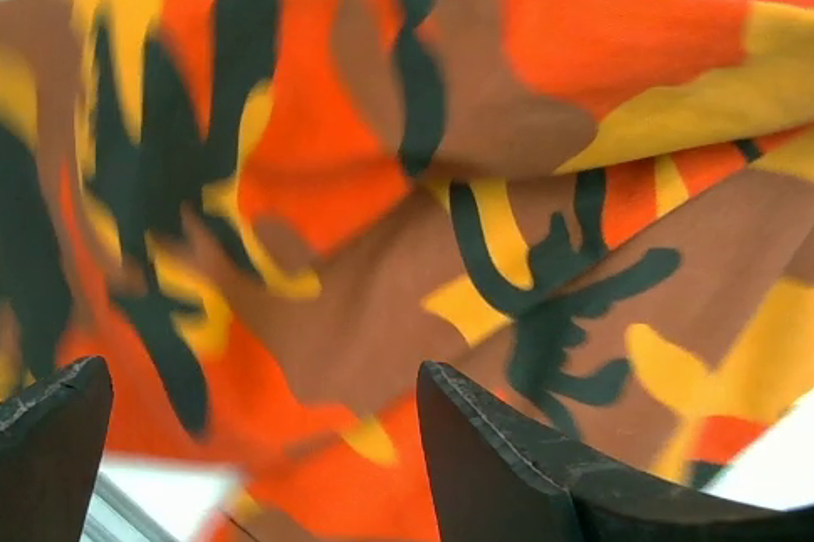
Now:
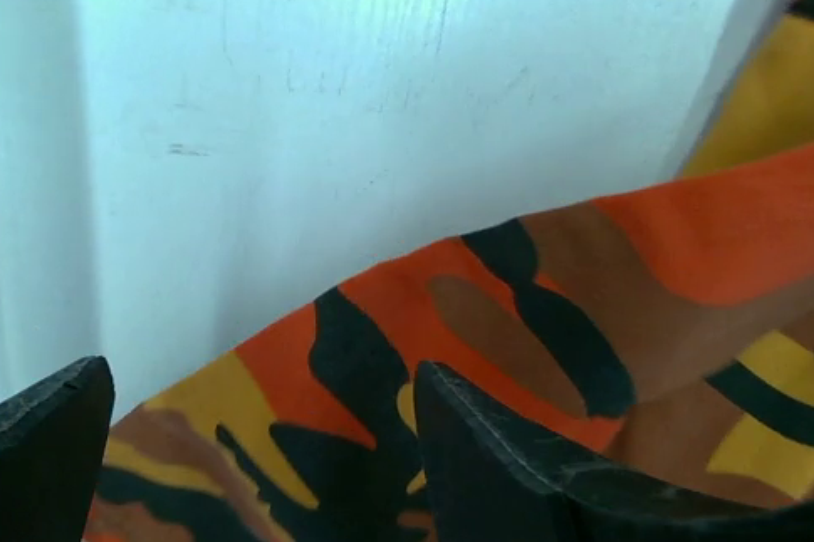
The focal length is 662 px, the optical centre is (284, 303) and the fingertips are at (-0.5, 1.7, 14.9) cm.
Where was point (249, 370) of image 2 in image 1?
out of view
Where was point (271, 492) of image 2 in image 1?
[107, 102]
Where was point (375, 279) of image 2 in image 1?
out of view
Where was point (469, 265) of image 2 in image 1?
out of view
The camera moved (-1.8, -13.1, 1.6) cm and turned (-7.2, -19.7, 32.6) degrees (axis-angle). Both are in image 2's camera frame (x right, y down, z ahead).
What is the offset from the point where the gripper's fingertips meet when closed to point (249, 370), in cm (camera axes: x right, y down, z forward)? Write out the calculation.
In image 1: out of view, so can't triangulate
Estimated depth ≈ 18.9 cm
Right of the camera = (x − centre x) × depth ÷ focal length = (249 − 284) × 18.9 ÷ 662 = -1.0 cm
Down from the camera = (y − centre y) × depth ÷ focal length = (370 − 303) × 18.9 ÷ 662 = 1.9 cm
From the fingertips = (right, down, depth) − fingertips = (-1.0, 1.9, 18.9) − (-0.5, 1.7, 14.9) = (-0.5, 0.2, 4.0) cm
Would closing now pinch that exact spot? no
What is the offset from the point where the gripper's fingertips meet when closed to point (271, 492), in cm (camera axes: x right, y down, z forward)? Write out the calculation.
In image 1: (107, 102)
Lens distortion: small
Corrected for the turn = (107, 102) rotated by (7.2, 19.7, -32.6) degrees = (224, 90)
Shift in y = 90 − 492 = -402 px
Pixels from centre = 90 − 303 = -213 px
Depth = (focal length × move down − pixels from centre × move ahead) ÷ shift = (662 × (-13.1) − (-213) × 1.6) ÷ (-402) = (-8672.2 − (-340.8)) ÷ (-402) = -8331.4 ÷ (-402) = 20.7 cm
Right of the camera = (x − centre x) × depth ÷ focal length = (271 − 284) × 20.7 ÷ 662 = -0.4 cm
Down from the camera = (y − centre y) × depth ÷ focal length = (492 − 303) × 20.7 ÷ 662 = 5.9 cm
From the fingertips = (right, down, depth) − fingertips = (-0.4, 5.9, 20.7) − (-0.5, 1.7, 14.9) = (0.1, 4.2, 5.8) cm
Would closing now pinch that exact spot? no
